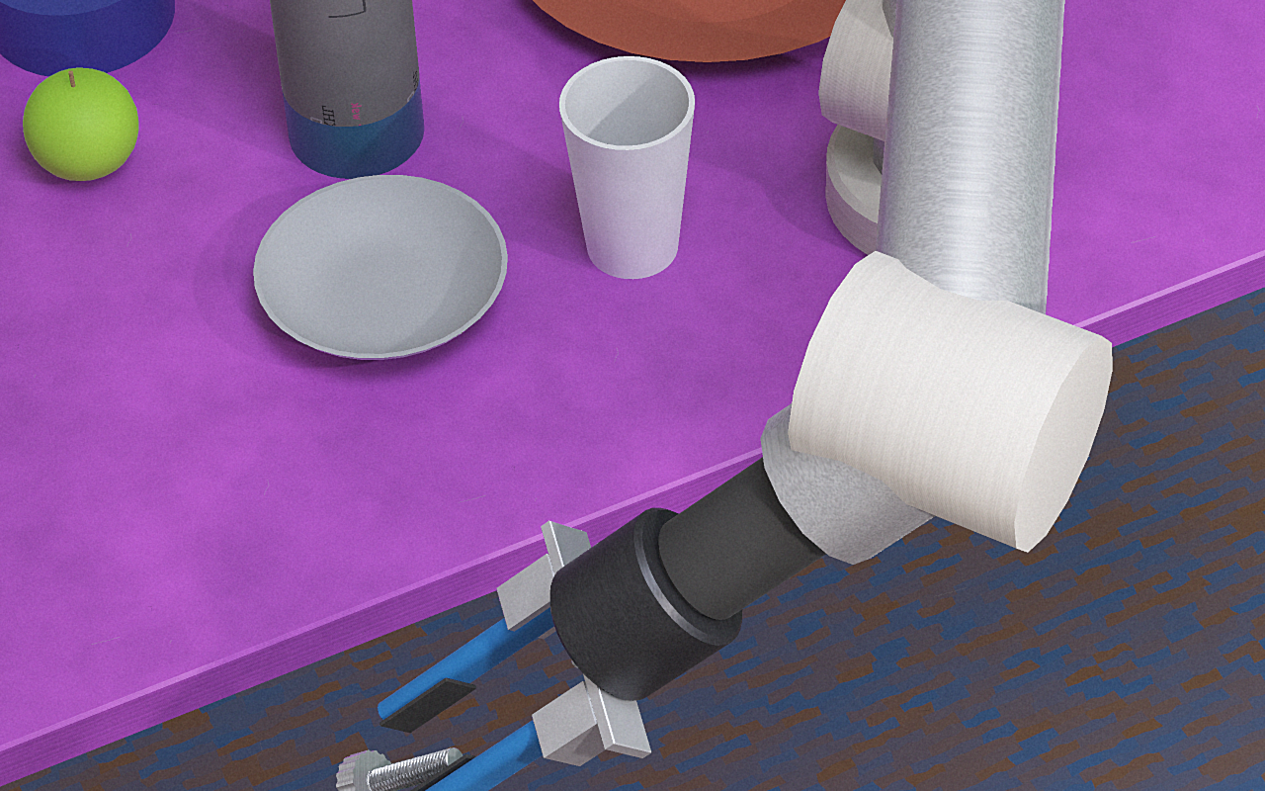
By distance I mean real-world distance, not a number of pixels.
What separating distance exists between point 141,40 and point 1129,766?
41.68 inches

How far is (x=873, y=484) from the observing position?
4.525ft

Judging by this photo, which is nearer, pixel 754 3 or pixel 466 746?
pixel 754 3

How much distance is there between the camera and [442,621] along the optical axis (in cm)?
280.8

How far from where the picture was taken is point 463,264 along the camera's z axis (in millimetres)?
1902

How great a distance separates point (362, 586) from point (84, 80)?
35.5 cm

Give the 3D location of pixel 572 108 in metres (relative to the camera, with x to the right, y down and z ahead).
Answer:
(-0.031, -0.150, 1.857)

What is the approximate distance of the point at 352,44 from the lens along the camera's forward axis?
188.6cm

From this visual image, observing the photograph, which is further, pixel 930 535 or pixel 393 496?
pixel 930 535

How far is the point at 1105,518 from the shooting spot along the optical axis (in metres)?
2.860

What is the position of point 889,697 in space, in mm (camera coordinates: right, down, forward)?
(199, 234, 2746)

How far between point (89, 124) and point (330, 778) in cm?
90.3

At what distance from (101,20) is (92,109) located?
89mm

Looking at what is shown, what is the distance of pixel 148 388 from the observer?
1860 millimetres

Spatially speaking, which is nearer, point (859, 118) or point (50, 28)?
point (859, 118)

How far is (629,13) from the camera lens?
6.669 feet

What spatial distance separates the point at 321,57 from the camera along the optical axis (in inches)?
74.54
